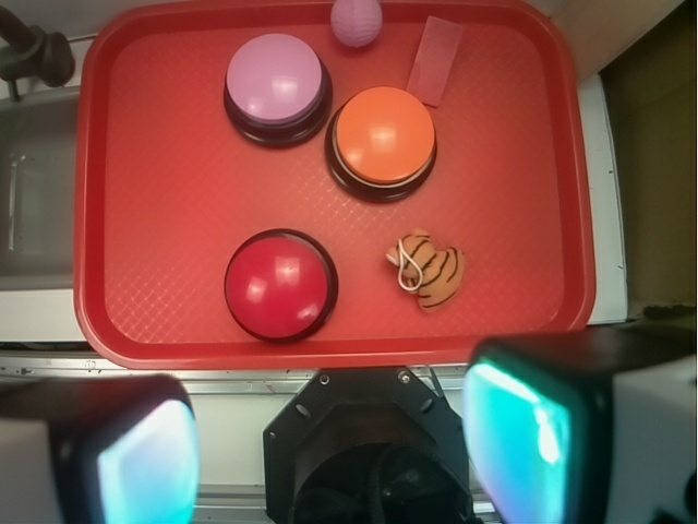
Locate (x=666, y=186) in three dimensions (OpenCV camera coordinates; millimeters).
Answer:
(249, -60, 242)

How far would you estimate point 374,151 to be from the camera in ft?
0.814

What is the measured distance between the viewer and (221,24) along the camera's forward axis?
287 mm

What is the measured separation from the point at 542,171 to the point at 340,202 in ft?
0.545

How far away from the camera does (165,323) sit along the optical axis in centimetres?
27.9

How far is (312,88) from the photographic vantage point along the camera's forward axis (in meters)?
0.251

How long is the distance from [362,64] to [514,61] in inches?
5.08

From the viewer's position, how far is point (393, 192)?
268 mm

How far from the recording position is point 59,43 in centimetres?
27.6

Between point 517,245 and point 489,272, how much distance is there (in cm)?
3.2

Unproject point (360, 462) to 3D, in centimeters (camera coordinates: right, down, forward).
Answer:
(1.7, 11.4, 20.6)

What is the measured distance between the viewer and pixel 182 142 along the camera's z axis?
0.286 m

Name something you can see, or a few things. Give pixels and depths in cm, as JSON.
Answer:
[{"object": "orange button", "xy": [383, 138], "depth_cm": 24.7}, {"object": "small orange plush tiger", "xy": [429, 271], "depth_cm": 24.9}, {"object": "red tray", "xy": [152, 206], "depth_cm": 28.3}, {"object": "red wedge block", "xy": [433, 60], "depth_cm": 27.5}, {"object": "red button", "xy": [280, 284], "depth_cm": 24.4}, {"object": "pink button", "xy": [275, 83], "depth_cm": 25.0}]

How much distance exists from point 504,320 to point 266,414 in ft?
0.655

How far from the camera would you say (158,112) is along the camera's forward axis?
28.7 cm
